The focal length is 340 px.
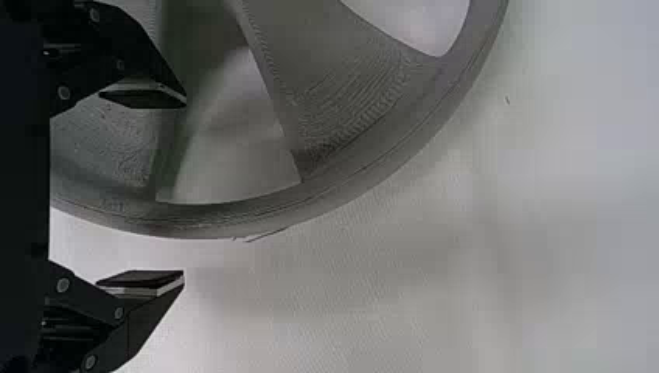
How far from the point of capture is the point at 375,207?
0.183m

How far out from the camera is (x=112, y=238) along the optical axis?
0.615ft

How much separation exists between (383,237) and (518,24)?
0.468 ft

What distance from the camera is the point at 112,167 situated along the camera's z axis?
0.166 m

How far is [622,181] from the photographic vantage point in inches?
7.05

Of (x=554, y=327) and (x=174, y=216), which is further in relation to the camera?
(x=554, y=327)

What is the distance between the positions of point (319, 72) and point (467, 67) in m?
0.069

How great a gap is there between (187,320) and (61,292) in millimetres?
108

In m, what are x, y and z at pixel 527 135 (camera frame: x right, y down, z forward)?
(0.108, -0.030, 0.183)

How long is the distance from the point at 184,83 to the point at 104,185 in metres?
0.069

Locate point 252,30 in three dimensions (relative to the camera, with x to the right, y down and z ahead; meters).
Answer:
(-0.040, -0.082, 0.171)

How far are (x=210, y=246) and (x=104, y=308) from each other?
86 millimetres

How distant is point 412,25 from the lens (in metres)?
0.185

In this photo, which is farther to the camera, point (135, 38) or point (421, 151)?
point (421, 151)

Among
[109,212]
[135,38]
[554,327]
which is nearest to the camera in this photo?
[135,38]

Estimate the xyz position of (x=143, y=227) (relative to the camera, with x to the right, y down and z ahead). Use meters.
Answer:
(-0.080, 0.016, 0.142)

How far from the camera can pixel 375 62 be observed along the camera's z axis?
0.168m

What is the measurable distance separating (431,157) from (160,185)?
0.487 ft

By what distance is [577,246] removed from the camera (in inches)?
6.98

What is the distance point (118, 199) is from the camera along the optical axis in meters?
0.150

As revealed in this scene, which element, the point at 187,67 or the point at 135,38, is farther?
the point at 187,67

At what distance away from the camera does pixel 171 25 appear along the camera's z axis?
0.178 m

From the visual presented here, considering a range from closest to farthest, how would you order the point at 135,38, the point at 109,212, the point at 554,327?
1. the point at 135,38
2. the point at 109,212
3. the point at 554,327
